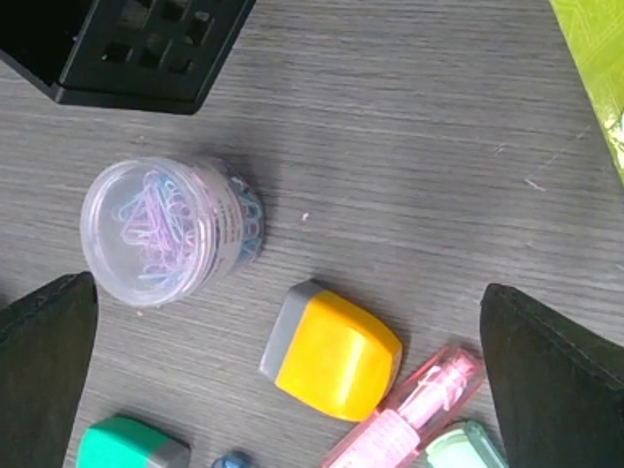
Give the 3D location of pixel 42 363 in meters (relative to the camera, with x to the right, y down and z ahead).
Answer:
(-0.046, 0.022, 0.120)

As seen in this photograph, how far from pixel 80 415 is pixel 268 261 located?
14.4 cm

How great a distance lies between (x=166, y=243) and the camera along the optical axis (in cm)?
27.7

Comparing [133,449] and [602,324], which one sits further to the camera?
[133,449]

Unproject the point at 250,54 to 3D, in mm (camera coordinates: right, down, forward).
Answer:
(-27, -80, 309)

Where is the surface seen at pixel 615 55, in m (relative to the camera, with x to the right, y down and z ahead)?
(0.100, -0.059, 0.230)

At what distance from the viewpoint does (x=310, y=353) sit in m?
0.286

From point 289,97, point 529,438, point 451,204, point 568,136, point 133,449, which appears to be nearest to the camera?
point 529,438

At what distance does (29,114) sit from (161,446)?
0.603 feet

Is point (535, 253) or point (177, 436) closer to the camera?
point (535, 253)

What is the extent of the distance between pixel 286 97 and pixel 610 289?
0.497ft

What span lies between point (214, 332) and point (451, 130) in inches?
5.68

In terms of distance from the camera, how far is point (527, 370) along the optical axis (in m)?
0.121

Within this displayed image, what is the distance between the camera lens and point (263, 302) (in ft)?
1.047

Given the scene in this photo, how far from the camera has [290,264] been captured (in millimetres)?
312

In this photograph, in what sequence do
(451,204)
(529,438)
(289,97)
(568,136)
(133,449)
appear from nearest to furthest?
(529,438) → (568,136) → (451,204) → (289,97) → (133,449)

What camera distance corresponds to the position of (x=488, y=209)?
0.275 m

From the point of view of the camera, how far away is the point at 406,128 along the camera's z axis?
0.285 meters

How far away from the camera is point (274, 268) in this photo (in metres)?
0.315

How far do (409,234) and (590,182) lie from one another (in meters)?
0.072

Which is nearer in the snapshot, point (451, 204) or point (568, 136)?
point (568, 136)

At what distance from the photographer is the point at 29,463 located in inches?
4.51

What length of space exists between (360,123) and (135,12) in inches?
3.94
